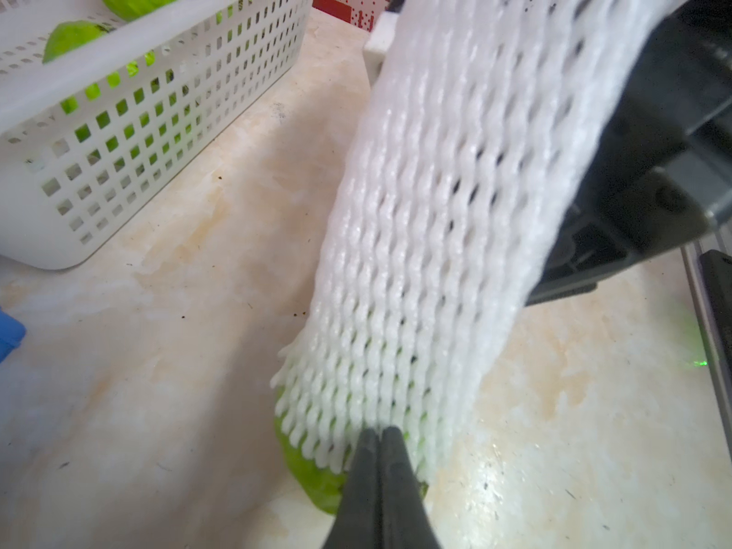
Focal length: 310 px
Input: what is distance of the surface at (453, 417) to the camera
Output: Approximately 3.3 in.
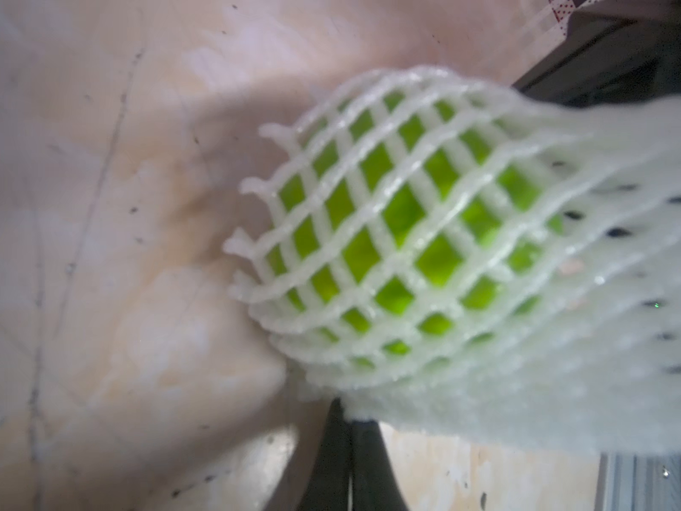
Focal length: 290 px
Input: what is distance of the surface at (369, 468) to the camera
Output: Approximately 2.6 in.
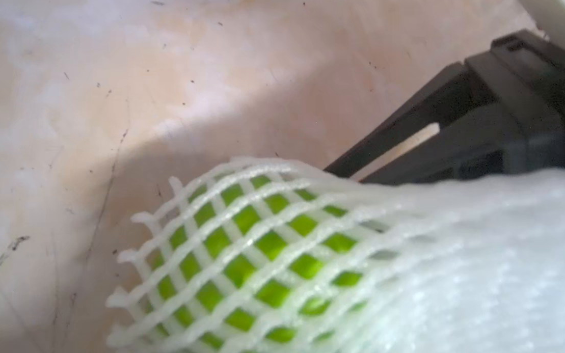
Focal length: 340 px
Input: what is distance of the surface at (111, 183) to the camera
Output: Approximately 5.2 in.
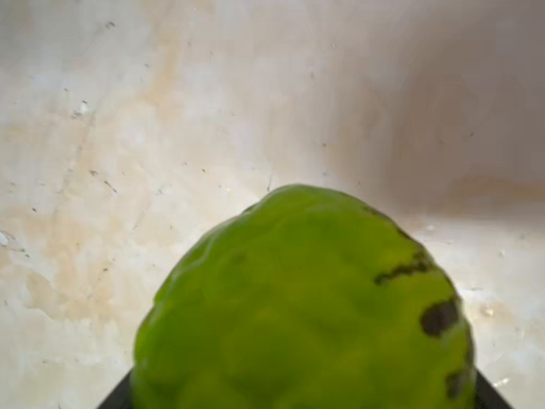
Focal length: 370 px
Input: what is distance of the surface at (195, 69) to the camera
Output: Approximately 7.2 in.
